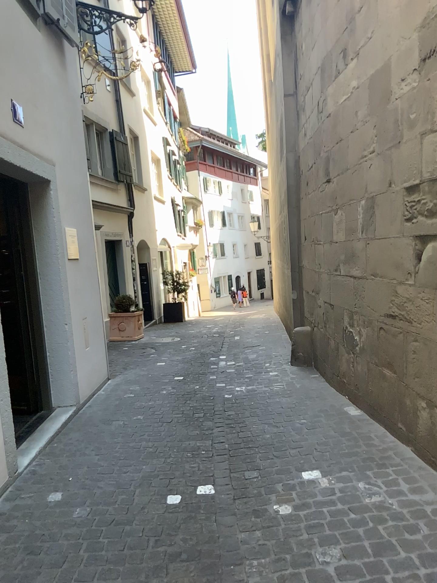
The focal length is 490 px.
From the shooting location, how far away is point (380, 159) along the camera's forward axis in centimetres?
332

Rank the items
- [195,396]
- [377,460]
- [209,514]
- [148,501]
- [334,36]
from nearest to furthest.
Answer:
[209,514], [148,501], [377,460], [334,36], [195,396]

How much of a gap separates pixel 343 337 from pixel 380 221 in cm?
129

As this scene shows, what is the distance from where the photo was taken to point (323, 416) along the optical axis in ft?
12.8

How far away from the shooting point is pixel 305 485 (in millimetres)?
2748

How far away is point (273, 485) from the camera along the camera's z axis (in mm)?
2797

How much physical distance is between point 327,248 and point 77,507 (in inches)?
124

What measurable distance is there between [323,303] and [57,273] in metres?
2.61

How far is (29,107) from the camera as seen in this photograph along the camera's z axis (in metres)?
3.87

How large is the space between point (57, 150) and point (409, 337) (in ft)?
11.2

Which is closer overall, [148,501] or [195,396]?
[148,501]

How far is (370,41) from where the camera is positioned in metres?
3.44

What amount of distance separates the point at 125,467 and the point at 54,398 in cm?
153

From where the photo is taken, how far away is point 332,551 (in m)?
2.14

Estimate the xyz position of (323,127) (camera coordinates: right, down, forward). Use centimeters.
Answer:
(99, -155, 465)

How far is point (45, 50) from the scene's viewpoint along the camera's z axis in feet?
14.4

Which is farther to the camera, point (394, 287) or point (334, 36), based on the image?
point (334, 36)

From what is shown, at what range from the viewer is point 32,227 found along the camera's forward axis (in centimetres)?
432

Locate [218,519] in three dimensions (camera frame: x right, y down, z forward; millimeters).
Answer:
(-5, 1175, 2488)

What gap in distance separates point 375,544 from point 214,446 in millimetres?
1510

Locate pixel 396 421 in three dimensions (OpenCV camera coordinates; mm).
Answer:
(1173, 873, 3225)

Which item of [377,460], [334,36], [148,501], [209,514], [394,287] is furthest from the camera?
[334,36]

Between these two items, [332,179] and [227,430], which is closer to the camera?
[227,430]
